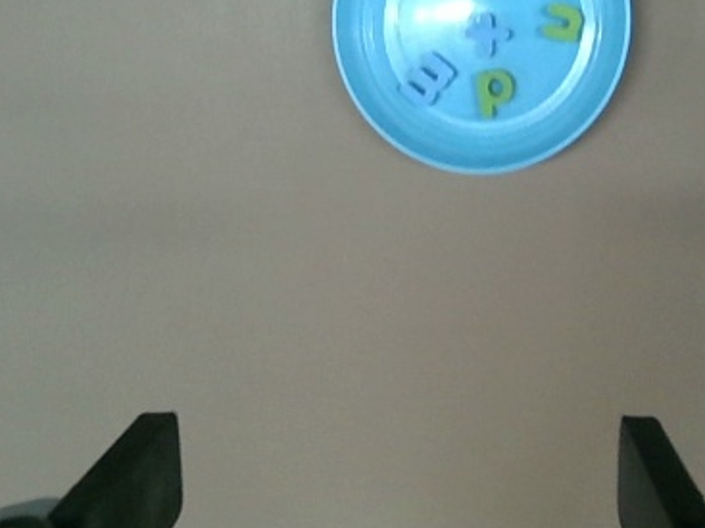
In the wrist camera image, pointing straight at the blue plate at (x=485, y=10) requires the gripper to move up.
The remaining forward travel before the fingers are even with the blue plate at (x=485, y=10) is 36.1 cm.
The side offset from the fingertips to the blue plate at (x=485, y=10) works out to 3.6 cm right.
